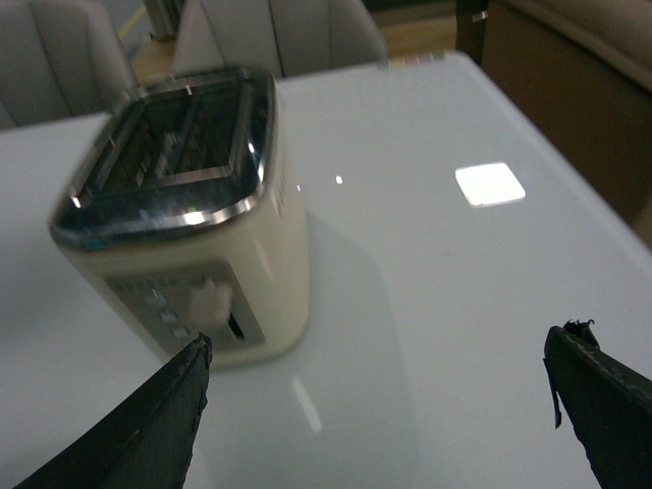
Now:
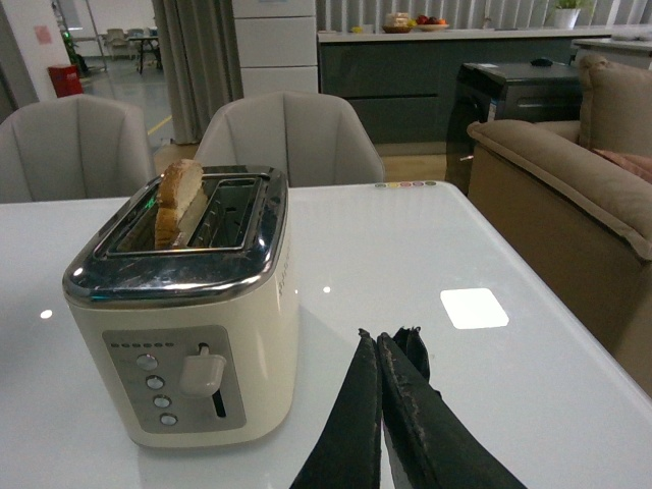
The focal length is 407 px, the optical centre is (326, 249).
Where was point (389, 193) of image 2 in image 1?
[394, 73]
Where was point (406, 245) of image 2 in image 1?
[415, 133]
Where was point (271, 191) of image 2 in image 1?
[257, 96]
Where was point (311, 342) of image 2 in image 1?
[322, 250]
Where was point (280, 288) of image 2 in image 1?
[279, 209]
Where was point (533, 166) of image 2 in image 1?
[556, 18]
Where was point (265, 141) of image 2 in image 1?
[249, 27]
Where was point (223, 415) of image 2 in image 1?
[241, 336]
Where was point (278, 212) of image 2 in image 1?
[267, 120]
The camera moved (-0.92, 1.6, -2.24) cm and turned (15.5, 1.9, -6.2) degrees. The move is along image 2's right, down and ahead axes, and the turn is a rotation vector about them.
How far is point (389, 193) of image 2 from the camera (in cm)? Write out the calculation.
Same point in image 1: (394, 73)
Lens distortion: small
With the camera's turn undone = (394, 73) rotated by (-15.5, -1.9, 6.2) degrees = (387, 200)
Disparity in y = 200 - 193 = 7 px, too small to triangulate
Estimated depth ≈ 85.1 cm
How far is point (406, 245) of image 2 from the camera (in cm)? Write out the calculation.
Same point in image 1: (415, 133)
Lens distortion: small
With the camera's turn undone = (415, 133) rotated by (-15.5, -1.9, 6.2) degrees = (404, 255)
Disparity in y = 255 - 245 = 10 px
Pixels from centre = 255 - 249 = 6 px
Depth = (focal length × move down - pixels from centre × move ahead) / disparity = (407 × 1.6 - 6 × (-2.24)) / 10 = (651.2 - (-13.44)) / 10 = 664.64 / 10 = 66.5 cm
